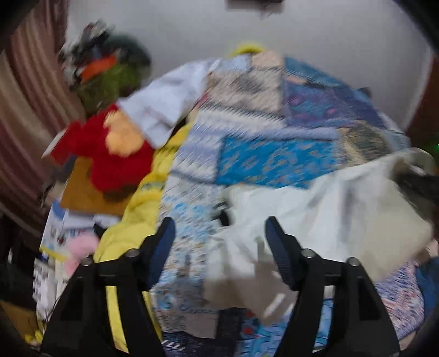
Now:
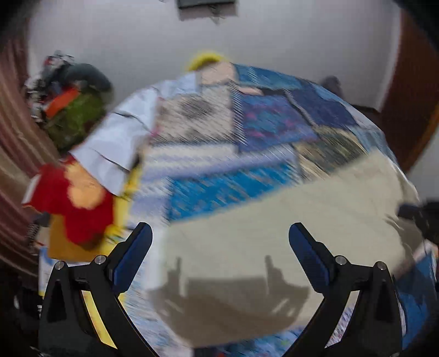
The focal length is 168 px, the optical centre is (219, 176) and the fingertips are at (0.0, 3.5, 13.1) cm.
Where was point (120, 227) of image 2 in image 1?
[161, 174]
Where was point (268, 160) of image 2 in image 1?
[314, 136]
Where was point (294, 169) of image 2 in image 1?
[337, 148]
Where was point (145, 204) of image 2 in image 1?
[193, 153]
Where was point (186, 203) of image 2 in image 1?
[235, 159]
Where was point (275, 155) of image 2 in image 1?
[320, 133]
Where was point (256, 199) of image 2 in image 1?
[304, 168]
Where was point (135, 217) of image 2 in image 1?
[181, 164]
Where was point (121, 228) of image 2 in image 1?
[164, 174]
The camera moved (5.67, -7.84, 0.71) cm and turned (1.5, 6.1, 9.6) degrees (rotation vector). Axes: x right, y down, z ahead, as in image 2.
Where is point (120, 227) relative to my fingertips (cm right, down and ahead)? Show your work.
Match in image 1: (161, 174)
Lens distortion: too large to triangulate
Depth ≈ 28.5 cm
Right of the camera ≈ -20.1 cm
Down from the camera ≈ 10.4 cm
Offset = (right, down, depth) − fingertips = (-20.1, 10.4, 28.5) − (0.0, 3.5, 13.1) = (-20.1, 6.9, 15.4) cm
Between the fingers? no
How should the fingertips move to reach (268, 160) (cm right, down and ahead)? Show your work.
Match in image 1: (314, 136)
Lens distortion: too large to triangulate
Depth ≈ 33.0 cm
Right of the camera ≈ 9.9 cm
Down from the camera ≈ -3.2 cm
Offset = (right, down, depth) − fingertips = (9.9, -3.2, 33.0) − (0.0, 3.5, 13.1) = (9.9, -6.7, 19.9) cm
Between the fingers? no
